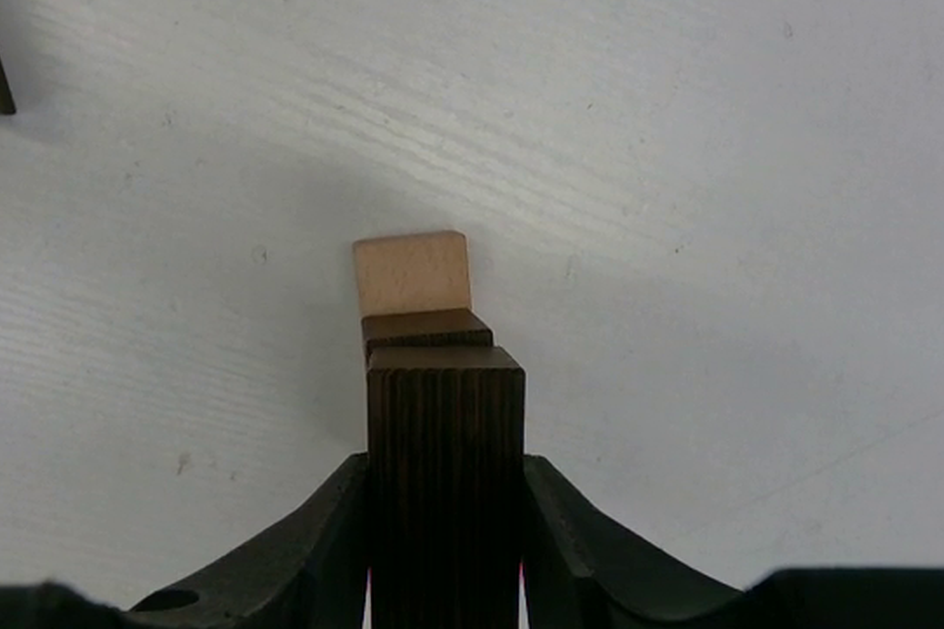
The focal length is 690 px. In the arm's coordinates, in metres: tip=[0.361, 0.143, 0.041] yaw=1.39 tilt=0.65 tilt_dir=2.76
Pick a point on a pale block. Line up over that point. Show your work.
Pale block: at (411, 272)
Where the gripper would land: (449, 453)
Error right in the picture ≈ -0.004 m
Error up in the picture ≈ 0.036 m
Picture right, in the arm's axes = (cos(yaw), sin(yaw)) = (cos(1.39), sin(1.39)) = (0.180, 0.984)
Picture up, in the arm's axes = (-sin(yaw), cos(yaw)) = (-0.984, 0.180)
Move = error right * picture right + error up * picture up = -0.004 * (0.180, 0.984) + 0.036 * (-0.984, 0.180) = (-0.036, 0.003) m
New position = tip + move = (0.361, 0.143) + (-0.036, 0.003) = (0.325, 0.146) m
Length of the move = sqrt((-0.036)^2 + 0.003^2) = 0.036 m
Lined up already (within 0.02 m)? 0.036 >= 0.02, so no
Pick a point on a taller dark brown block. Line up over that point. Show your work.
Taller dark brown block: at (443, 502)
Where the gripper would land: (449, 453)
Error right in the picture ≈ -0.004 m
Error up in the picture ≈ -0.003 m
Picture right, in the arm's axes = (cos(yaw), sin(yaw)) = (cos(1.39), sin(1.39)) = (0.180, 0.984)
Picture up, in the arm's axes = (-sin(yaw), cos(yaw)) = (-0.984, 0.180)
Move = error right * picture right + error up * picture up = -0.004 * (0.180, 0.984) + (-0.003) * (-0.984, 0.180) = (0.002, -0.004) m
New position = tip + move = (0.361, 0.143) + (0.002, -0.004) = (0.363, 0.139) m
Length of the move = sqrt(0.002^2 + (-0.004)^2) = 0.004 m
Lined up already (within 0.02 m)? 0.004 < 0.02, so yes
